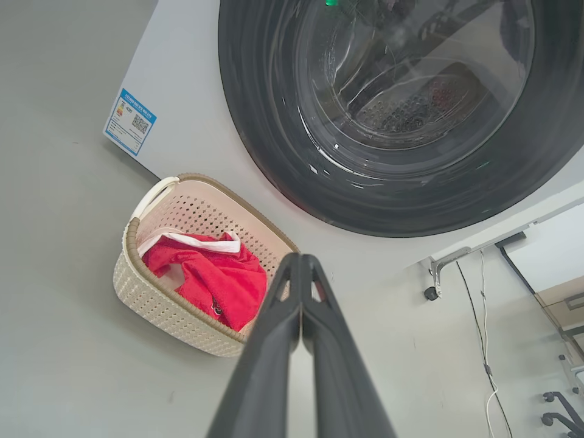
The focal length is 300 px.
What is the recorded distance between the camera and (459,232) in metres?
0.494

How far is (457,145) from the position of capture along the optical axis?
0.433 metres

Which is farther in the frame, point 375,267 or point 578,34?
point 375,267

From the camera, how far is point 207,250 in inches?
19.74

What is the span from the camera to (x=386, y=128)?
18.30 inches

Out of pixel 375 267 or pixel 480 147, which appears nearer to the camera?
pixel 480 147

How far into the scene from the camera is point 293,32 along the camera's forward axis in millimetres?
408

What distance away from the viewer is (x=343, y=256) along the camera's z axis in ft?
1.926

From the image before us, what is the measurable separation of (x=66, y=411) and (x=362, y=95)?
1.884 feet

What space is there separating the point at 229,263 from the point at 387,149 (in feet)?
1.058

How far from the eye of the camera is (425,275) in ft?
4.369

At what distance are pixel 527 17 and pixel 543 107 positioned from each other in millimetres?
108

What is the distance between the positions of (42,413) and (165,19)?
523mm

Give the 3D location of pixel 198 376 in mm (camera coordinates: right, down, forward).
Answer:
(-157, 266, 493)

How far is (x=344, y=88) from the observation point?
1.480 ft

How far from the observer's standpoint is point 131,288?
0.364 metres

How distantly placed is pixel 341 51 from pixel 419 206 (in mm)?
255

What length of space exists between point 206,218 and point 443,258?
111.2 centimetres

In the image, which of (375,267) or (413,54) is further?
(375,267)

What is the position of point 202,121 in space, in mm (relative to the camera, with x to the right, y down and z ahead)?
(-144, -158, 500)

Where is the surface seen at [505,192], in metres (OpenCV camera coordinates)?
(0.301, -0.037, 0.401)
